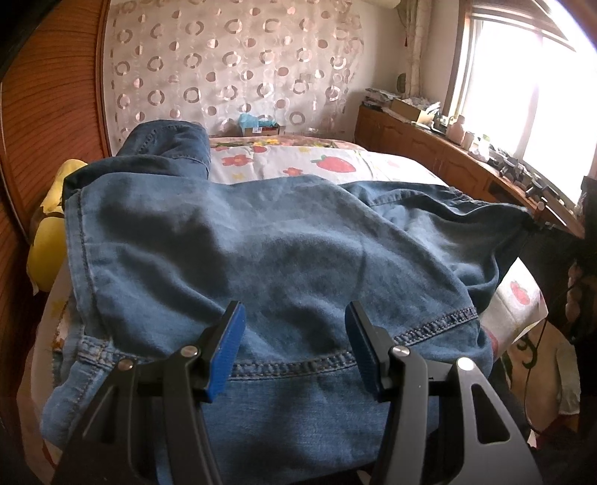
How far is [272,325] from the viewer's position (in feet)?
0.416

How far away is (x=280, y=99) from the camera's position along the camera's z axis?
1.683 metres

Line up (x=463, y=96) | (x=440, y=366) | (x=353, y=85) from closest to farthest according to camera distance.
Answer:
(x=440, y=366), (x=463, y=96), (x=353, y=85)

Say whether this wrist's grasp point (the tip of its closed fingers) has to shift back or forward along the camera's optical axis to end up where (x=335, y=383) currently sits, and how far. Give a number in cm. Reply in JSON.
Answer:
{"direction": "back", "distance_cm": 3.1}

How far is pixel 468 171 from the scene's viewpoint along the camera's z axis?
3.404 ft

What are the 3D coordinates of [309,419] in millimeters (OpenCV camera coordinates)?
(5, 78, 83)

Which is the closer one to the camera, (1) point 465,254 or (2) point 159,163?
(2) point 159,163

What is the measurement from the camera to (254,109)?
168.6cm

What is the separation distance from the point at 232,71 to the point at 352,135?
4.318 feet

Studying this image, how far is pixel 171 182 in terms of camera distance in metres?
0.176

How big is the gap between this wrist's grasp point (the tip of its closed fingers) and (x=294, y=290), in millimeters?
15

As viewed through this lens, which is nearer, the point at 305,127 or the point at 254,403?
the point at 254,403

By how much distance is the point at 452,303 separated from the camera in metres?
0.135

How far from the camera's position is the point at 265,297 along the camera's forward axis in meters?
0.138

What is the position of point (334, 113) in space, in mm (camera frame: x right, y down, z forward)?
(355, -1257, 1867)

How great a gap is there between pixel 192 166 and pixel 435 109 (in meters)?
2.018

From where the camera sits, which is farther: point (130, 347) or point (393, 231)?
point (393, 231)

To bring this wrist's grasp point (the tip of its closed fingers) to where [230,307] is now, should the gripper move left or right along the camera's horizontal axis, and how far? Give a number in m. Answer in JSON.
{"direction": "left", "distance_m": 0.032}

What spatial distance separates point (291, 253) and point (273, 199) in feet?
0.269

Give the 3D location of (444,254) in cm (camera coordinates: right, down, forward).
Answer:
(17.5, 0.8, 23.3)

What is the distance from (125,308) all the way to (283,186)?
19.5 centimetres

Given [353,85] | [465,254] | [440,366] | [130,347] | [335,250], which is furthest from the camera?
[353,85]

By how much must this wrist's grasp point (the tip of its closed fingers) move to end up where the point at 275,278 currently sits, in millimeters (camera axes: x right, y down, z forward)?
(-14, -15, 16)

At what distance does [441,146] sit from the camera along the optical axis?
3.930ft

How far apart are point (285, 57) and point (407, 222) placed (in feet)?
6.363

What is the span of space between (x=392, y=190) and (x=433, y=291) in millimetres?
210

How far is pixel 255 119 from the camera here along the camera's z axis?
1697 mm
